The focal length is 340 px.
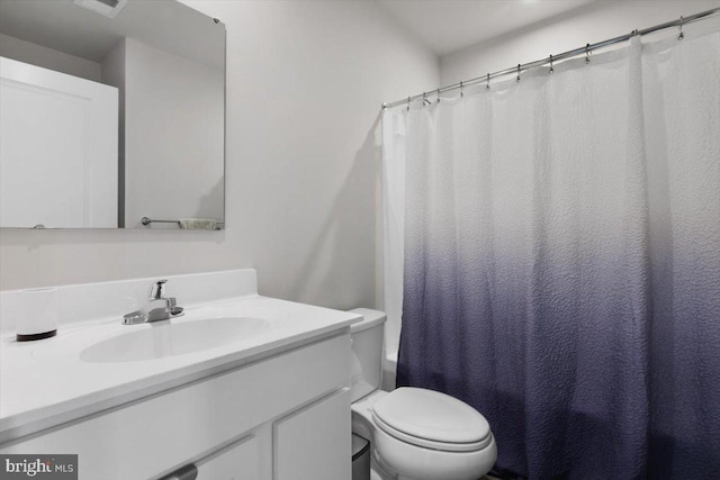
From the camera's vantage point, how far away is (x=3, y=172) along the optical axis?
873mm

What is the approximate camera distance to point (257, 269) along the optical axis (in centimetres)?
141

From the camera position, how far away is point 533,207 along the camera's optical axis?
1.43 m

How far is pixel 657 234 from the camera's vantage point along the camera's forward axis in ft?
4.04

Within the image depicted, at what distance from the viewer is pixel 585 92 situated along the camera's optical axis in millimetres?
1327

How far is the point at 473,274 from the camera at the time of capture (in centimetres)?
161

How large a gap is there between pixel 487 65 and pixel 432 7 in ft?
2.03

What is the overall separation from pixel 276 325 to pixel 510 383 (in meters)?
1.13

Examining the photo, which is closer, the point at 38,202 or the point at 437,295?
the point at 38,202

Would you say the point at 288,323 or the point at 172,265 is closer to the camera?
the point at 288,323

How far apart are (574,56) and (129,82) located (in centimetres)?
168

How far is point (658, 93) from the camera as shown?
122 centimetres

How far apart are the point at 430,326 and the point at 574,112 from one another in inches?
44.5

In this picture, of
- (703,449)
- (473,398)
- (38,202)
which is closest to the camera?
(38,202)

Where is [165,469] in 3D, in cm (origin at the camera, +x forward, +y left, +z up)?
(62, 35, -41)

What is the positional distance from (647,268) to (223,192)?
1.55 meters

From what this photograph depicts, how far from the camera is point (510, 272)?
1510 millimetres

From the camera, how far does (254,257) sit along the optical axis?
140 cm

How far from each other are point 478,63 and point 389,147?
113cm

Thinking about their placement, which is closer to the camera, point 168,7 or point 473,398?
point 168,7

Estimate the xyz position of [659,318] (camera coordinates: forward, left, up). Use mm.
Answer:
(1236, -1081, -284)

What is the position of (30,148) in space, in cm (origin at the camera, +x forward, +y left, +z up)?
(91, 87, 24)

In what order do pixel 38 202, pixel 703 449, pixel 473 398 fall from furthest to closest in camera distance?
pixel 473 398
pixel 703 449
pixel 38 202
